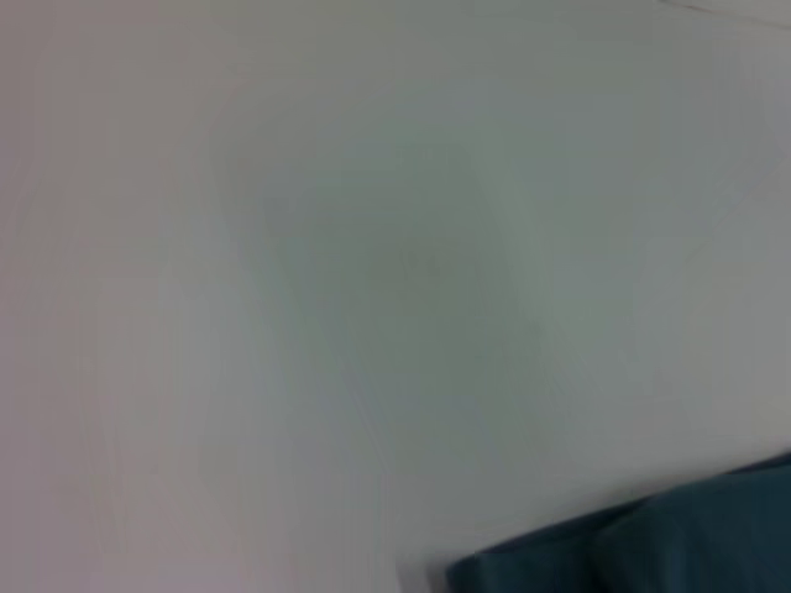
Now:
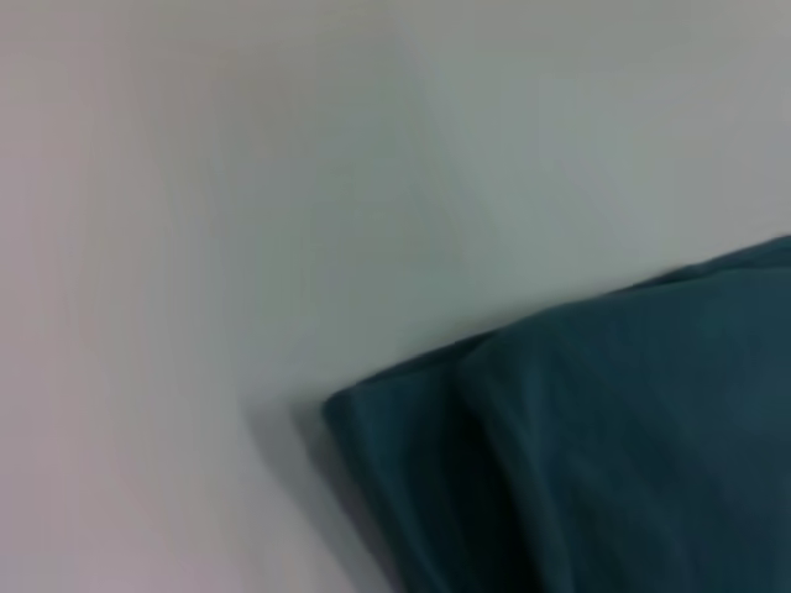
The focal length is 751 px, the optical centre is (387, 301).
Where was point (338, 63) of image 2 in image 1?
[468, 235]
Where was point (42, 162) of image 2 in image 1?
[211, 325]
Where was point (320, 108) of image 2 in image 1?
[452, 276]
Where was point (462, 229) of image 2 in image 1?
[588, 396]
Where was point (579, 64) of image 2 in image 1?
[694, 236]
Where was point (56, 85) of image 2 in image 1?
[225, 256]
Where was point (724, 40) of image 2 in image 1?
out of view
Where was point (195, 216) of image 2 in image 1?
[340, 378]
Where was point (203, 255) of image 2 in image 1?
[346, 415]
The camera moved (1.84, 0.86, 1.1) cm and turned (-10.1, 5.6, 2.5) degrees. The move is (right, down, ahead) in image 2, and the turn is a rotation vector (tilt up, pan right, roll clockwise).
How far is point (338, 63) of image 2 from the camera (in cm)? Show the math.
In image 1: (468, 235)
Lens distortion: small
Corrected for the turn = (468, 235) rotated by (10.1, -5.6, -2.5) degrees = (390, 97)
Disparity in x = 390 − 338 = 52 px
Pixels from centre = 390 − 387 = 3 px
Depth = (focal length × move right − pixels from centre × move ahead) / disparity = (751 × 1.84 − 3 × 1.1) / 52 = (1381.84 − 3.3) / 52 = 1378.54 / 52 = 26.5 cm
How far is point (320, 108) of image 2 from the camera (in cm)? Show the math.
In image 1: (452, 276)
Lens distortion: small
Corrected for the turn = (452, 276) rotated by (10.1, -5.6, -2.5) degrees = (375, 140)
Disparity in x = 375 − 320 = 55 px
Pixels from centre = 375 − 387 = -12 px
Depth = (focal length × move right − pixels from centre × move ahead) / disparity = (751 × 1.84 − (-12) × 1.1) / 55 = (1381.84 − (-13.2)) / 55 = 1395.04 / 55 = 25.4 cm
